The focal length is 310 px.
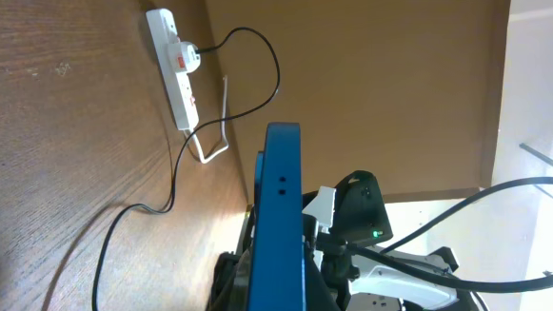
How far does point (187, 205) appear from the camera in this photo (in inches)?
22.11

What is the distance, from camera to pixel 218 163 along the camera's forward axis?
2.544 feet

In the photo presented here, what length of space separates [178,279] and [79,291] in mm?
211

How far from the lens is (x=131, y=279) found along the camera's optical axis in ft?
1.243

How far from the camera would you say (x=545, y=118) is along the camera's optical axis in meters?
2.075

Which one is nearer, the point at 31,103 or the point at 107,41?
the point at 31,103

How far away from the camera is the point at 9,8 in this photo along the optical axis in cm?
26.4

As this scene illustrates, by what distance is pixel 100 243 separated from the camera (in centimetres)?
33.5

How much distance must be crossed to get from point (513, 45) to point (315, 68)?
5.851 ft

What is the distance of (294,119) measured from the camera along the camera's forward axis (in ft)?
3.063

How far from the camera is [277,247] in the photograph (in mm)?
78

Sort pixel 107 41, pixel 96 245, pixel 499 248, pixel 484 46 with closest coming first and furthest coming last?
pixel 96 245 → pixel 107 41 → pixel 484 46 → pixel 499 248

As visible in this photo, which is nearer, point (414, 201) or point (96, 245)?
point (96, 245)

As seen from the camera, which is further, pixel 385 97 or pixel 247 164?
pixel 247 164

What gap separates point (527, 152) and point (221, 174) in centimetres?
241.0

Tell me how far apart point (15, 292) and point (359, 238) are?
0.274 m

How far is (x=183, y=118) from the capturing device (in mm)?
563

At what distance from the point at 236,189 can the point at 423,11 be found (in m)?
0.696

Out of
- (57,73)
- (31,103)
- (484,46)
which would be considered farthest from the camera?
(484,46)

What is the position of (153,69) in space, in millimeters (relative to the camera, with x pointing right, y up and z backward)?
(-198, 139, -503)

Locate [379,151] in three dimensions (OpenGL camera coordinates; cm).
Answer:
(31.7, 1.2, -94.6)

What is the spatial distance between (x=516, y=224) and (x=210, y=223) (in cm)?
294.1

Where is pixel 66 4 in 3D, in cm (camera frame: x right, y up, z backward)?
(-22.2, 16.0, -32.8)
